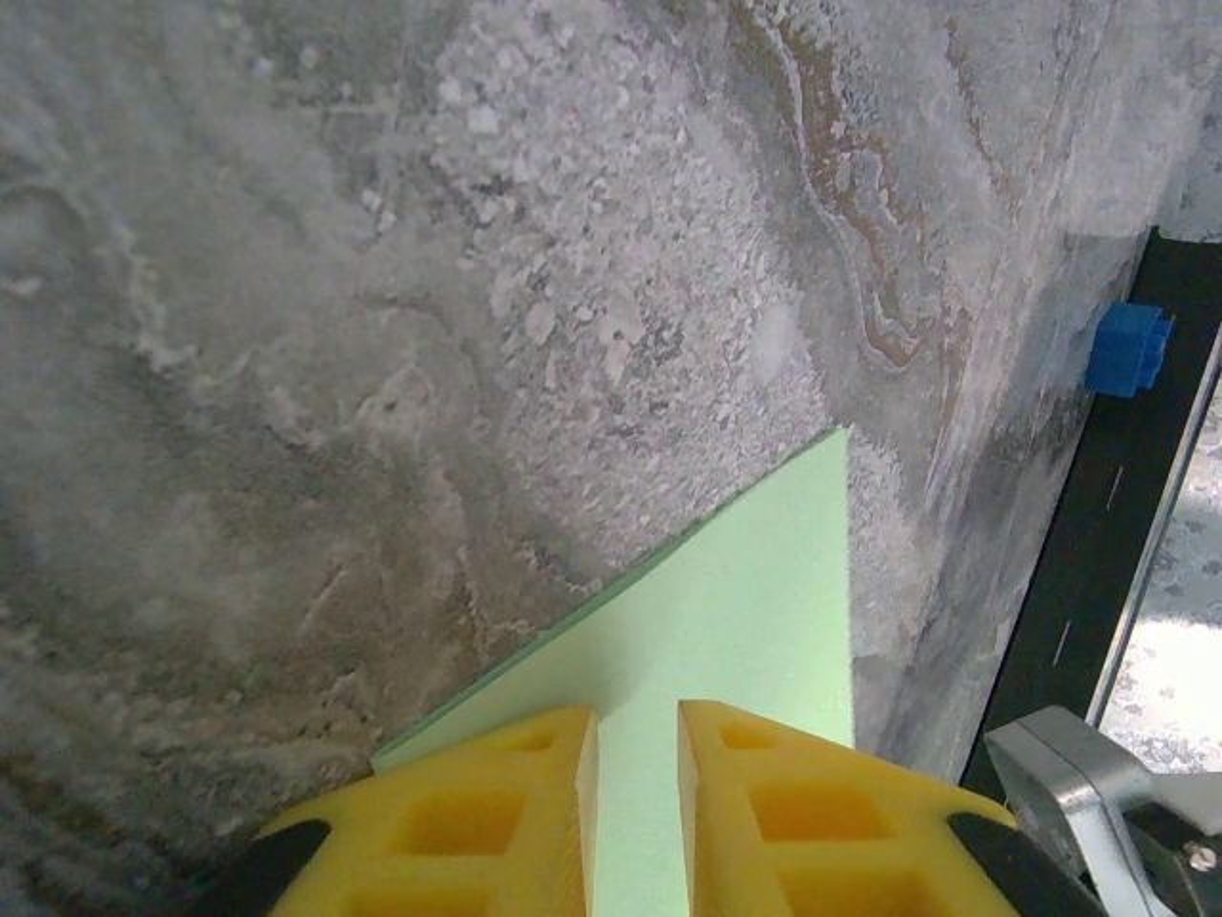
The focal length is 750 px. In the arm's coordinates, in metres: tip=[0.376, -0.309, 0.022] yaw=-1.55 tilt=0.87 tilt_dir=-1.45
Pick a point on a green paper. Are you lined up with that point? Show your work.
Green paper: pixel (732, 616)
Going straight down, the gripper lands at: (585, 714)
Gap right in the picture ≈ 0.035 m
Gap up in the picture ≈ -0.002 m
Picture right, in the arm's axes = (cos(yaw), sin(yaw)) = (cos(-1.55), sin(-1.55)) = (0.021, -1.000)
Picture up, in the arm's axes = (-sin(yaw), cos(yaw)) = (1.000, 0.021)
Move = gap right × picture right + gap up × picture up = 0.035 × (0.021, -1.000) + (-0.002) × (1.000, 0.021) = (-0.001, -0.035) m
Goal = tip + move = (0.376, -0.309) + (-0.001, -0.035) = (0.375, -0.344) m
Distance to move = √((-0.001)² + (-0.035)²) = 0.035 m
Lined up (within 0.02 m)? 0.035 ≥ 0.02, so no
